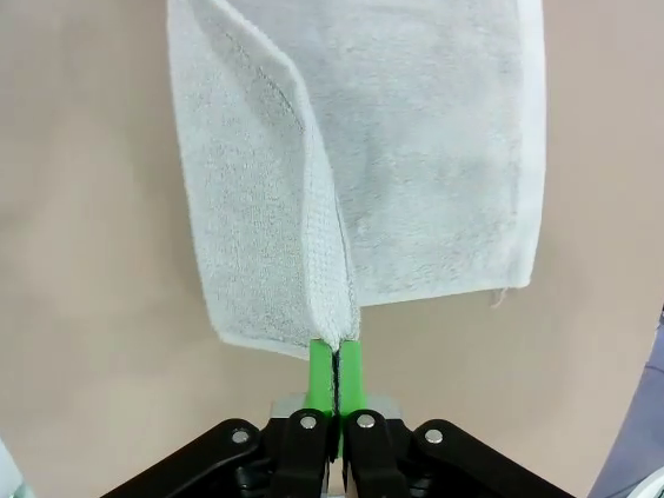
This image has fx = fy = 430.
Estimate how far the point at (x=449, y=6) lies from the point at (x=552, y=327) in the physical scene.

23.7 centimeters

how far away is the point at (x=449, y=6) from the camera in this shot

20.9 centimeters

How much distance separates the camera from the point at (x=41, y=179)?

20.6 centimeters

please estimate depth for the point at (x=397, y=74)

21.9 centimeters

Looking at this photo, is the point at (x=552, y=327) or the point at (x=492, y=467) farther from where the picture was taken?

The point at (x=552, y=327)

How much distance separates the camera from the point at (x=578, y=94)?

23.6 centimeters

